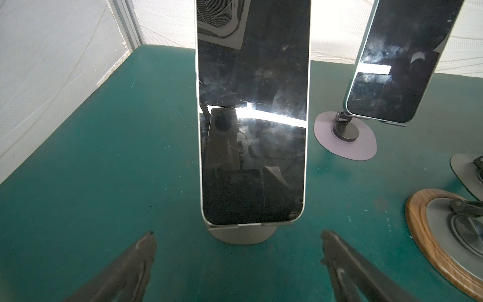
The along-axis distance from the fingertips to the grey stand at (245, 234) works out to 4.6 centimetres.
Measured left/right from the fingertips, the grey stand at (245, 234) sits 0.8 centimetres right.
